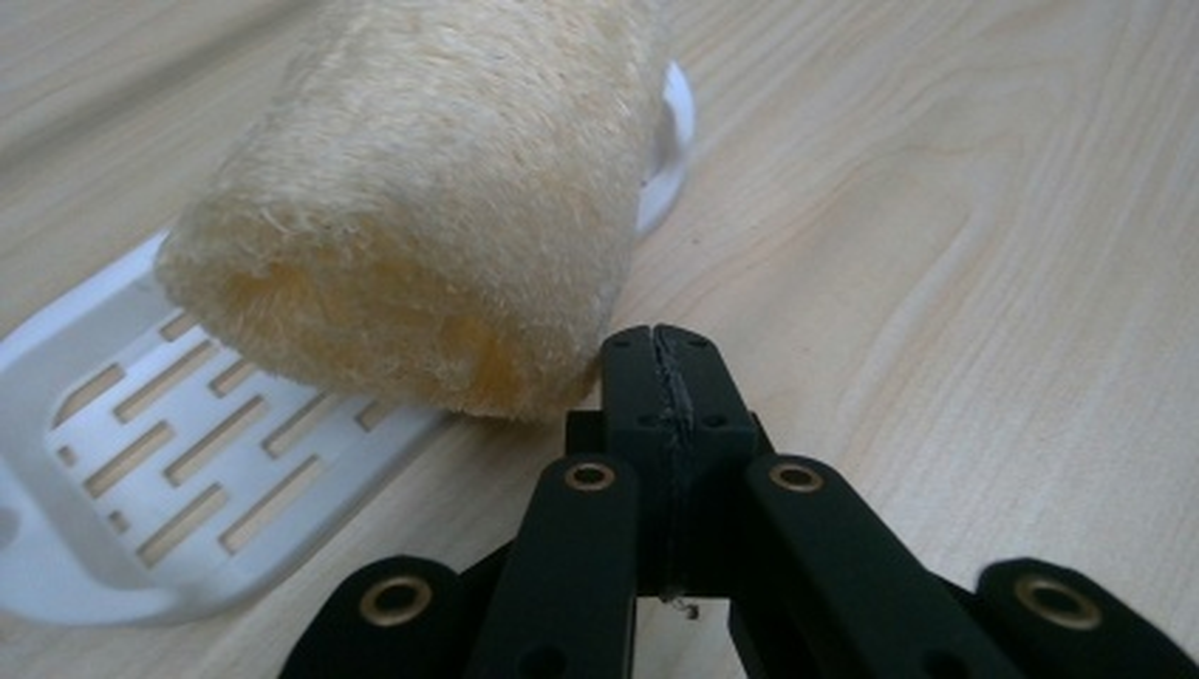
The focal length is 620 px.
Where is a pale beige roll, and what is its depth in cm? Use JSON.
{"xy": [397, 247], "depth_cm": 7.8}
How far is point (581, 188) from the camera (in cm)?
9.3
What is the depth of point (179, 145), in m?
0.153
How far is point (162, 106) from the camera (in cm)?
15.8
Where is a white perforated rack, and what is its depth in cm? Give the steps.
Location: (188, 465)
Edge pixels: (31, 321), (283, 573)
Size in the image = √((283 - 31)² + (573 - 321)²) = 356 px
True size ≈ 6.7 cm
Depth = focal length × true size / size in the image = 620 × 6.7 / 356 = 11.7 cm
